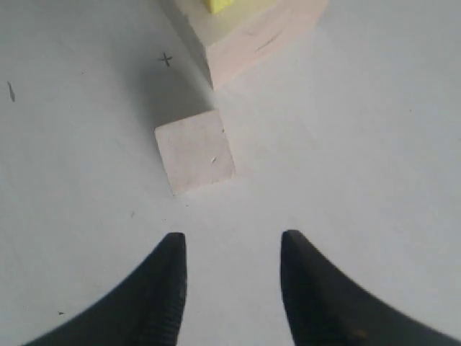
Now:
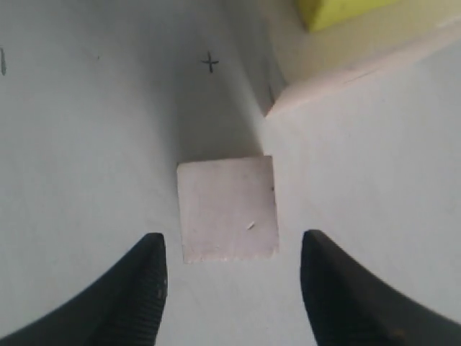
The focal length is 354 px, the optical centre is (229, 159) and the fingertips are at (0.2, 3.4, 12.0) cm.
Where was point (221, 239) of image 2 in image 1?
[194, 174]
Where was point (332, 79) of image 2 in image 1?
[242, 44]
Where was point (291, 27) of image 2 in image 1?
[202, 12]
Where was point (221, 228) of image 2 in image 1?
[193, 165]
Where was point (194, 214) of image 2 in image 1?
[173, 160]
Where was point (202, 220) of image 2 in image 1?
[179, 163]
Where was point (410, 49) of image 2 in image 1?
[290, 13]
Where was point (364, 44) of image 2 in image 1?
[248, 12]
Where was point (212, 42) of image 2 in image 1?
[164, 44]
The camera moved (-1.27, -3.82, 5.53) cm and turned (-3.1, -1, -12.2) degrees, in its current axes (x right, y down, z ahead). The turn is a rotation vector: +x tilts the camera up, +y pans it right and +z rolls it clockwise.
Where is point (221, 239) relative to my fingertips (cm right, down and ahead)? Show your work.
Same point in image 1: (194, 174)
Lens distortion: small
With the camera's turn undone = (194, 174) rotated by (3.1, 1, 12.2) degrees = (200, 148)
Parallax in y = 148 − 239 = -91 px
Pixels from centre = 148 − 159 = -11 px
Depth = (focal length × move down − pixels from centre × move ahead) ÷ parallax = (354 × (-3.82) − (-11) × 5.53) ÷ (-91) = (-1352.28 − (-60.83)) ÷ (-91) = -1291.45 ÷ (-91) = 14.2 cm
Right of the camera = (x − centre x) × depth ÷ focal length = (221 − 229) × 14.2 ÷ 354 = -0.3 cm
Down from the camera = (y − centre y) × depth ÷ focal length = (239 − 159) × 14.2 ÷ 354 = 3.2 cm
From the fingertips = (right, down, depth) − fingertips = (-0.3, 3.2, 14.2) − (0.2, 3.4, 12.0) = (-0.5, -0.2, 2.2) cm
Between the fingers? no
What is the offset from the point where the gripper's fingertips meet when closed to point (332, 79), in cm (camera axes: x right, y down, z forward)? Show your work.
Same point in image 1: (242, 44)
Lens distortion: small
With the camera's turn undone = (242, 44) rotated by (3.1, 1, 12.2) degrees = (275, 29)
Parallax in x = 275 − 332 = -57 px
Pixels from centre = 275 − 229 = 46 px
Depth = (focal length × move right − pixels from centre × move ahead) ÷ parallax = (354 × (-1.27) − 46 × 5.53) ÷ (-57) = (-449.58 − 254.38) ÷ (-57) = -703.96 ÷ (-57) = 12.4 cm
Right of the camera = (x − centre x) × depth ÷ focal length = (332 − 229) × 12.4 ÷ 354 = 3.6 cm
Down from the camera = (y − centre y) × depth ÷ focal length = (79 − 159) × 12.4 ÷ 354 = -2.8 cm
From the fingertips = (right, down, depth) − fingertips = (3.6, -2.8, 12.4) − (0.2, 3.4, 12.0) = (3.4, -6.2, 0.4) cm
Between the fingers? no
